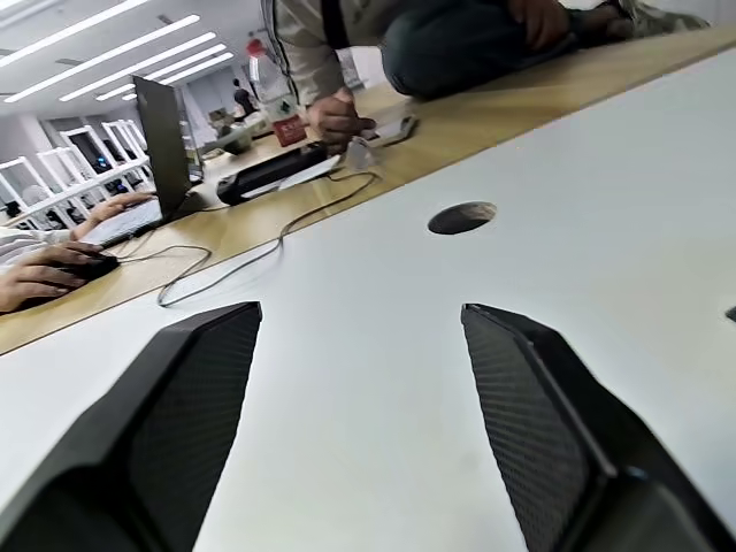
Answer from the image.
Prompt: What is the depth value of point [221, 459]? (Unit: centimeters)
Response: approximately 7.7 centimeters

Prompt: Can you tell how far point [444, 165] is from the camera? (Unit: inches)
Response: approximately 15.9 inches

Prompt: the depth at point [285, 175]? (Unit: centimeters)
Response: approximately 61.6 centimeters

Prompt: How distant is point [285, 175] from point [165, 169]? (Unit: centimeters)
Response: approximately 25.9 centimeters

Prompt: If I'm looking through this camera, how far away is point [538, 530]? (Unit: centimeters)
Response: approximately 6.2 centimeters

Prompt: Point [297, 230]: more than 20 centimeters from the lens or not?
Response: yes

